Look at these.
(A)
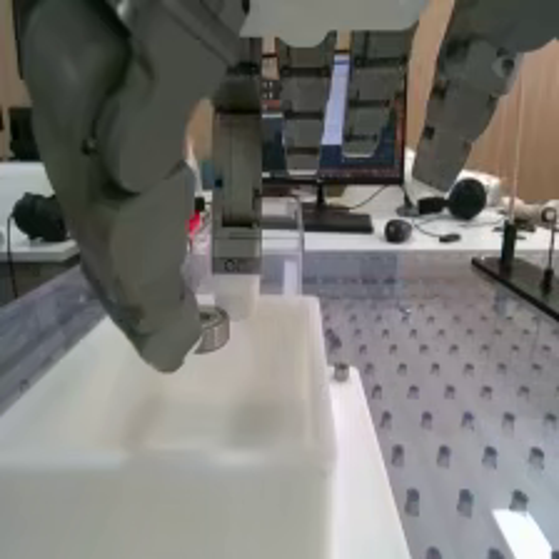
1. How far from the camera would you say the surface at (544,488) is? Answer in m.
0.161 m
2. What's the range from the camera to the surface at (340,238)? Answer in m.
0.868 m
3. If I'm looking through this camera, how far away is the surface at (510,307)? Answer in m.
0.336 m
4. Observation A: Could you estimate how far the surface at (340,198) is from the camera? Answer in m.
1.321 m
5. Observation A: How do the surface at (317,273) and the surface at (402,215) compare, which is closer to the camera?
The surface at (317,273)
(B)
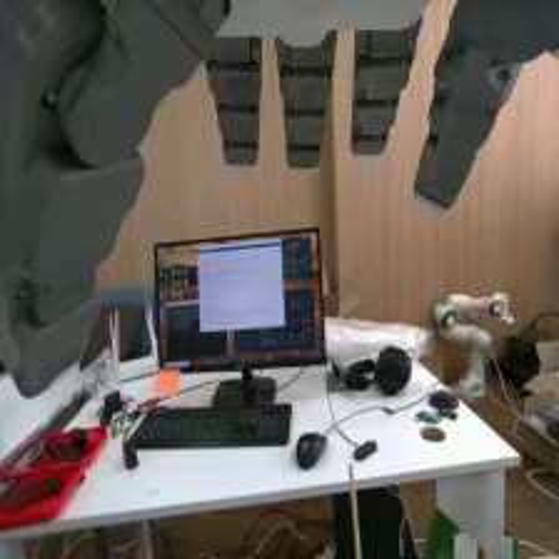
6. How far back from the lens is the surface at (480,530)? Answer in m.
0.762 m
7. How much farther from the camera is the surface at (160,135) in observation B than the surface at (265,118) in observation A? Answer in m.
1.378 m
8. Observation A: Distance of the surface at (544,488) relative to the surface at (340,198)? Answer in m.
1.204 m
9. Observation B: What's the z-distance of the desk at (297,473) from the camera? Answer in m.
0.758 m
